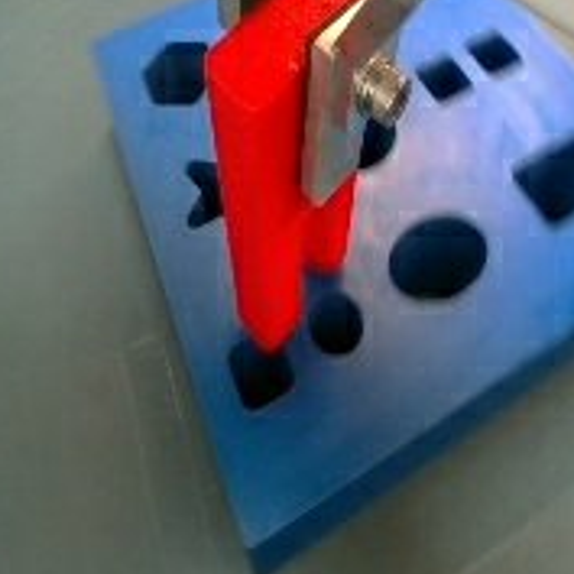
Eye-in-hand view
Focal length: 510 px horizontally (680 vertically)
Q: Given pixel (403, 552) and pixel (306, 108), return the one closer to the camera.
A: Looks like pixel (306, 108).
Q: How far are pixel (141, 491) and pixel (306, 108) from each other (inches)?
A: My estimate is 6.6 in.
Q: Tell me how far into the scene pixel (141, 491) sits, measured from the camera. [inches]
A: I'd estimate 9.2 in.
